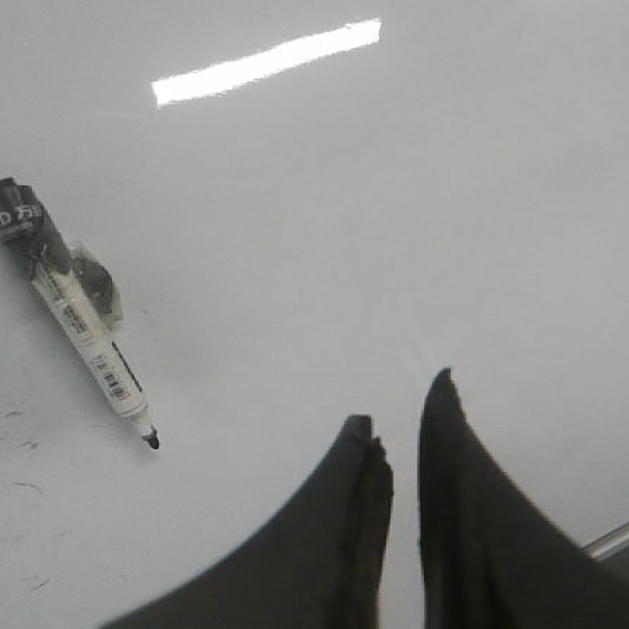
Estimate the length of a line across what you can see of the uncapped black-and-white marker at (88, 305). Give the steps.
Real span ~ 3.0 cm
Edge pixels: (60, 325), (117, 286)
Span in the image = sqrt((117 - 60)**2 + (325 - 286)**2) = 69 px
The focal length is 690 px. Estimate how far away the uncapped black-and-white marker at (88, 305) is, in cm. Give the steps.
Depth = focal length * real span / span in the image = 690 * 3.0 / 69 = 30.0 cm
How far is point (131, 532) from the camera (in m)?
0.355
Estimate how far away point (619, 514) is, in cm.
45.6
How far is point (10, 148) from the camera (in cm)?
29.5
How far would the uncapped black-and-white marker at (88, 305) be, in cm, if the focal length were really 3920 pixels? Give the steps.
Depth = focal length * real span / span in the image = 3920 * 3.0 / 69 = 170.4 cm
